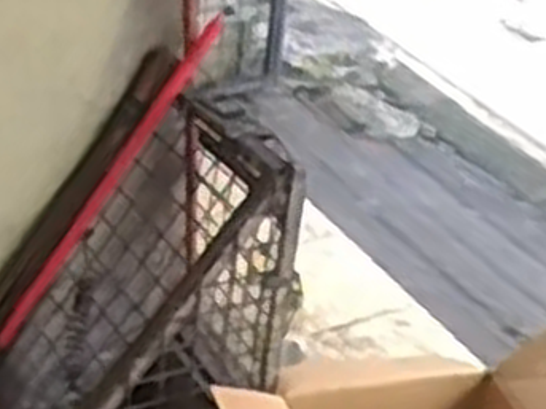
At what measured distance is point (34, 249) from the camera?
1.984 metres

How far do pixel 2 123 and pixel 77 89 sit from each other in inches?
5.14

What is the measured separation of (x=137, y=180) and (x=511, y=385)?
680 millimetres

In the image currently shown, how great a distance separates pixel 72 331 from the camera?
1976 millimetres

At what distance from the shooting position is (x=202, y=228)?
1.922 m

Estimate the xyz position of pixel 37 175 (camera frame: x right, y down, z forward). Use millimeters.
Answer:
(-381, -48, 1969)

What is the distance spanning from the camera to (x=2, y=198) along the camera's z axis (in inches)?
77.10

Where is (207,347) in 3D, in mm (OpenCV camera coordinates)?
(-102, 225, 1922)

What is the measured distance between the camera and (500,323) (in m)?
2.556

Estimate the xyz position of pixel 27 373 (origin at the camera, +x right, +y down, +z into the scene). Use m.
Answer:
(-0.405, 0.279, 1.991)

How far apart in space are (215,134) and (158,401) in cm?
42.3

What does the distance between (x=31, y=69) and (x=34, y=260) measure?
31.9 centimetres

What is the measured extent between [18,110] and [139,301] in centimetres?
35.8

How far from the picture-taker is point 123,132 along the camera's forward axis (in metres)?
1.950

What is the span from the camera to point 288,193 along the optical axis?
1790mm

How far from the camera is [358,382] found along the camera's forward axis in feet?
6.361

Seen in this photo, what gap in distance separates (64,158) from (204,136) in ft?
0.771

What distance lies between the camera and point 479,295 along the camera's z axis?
8.723 feet
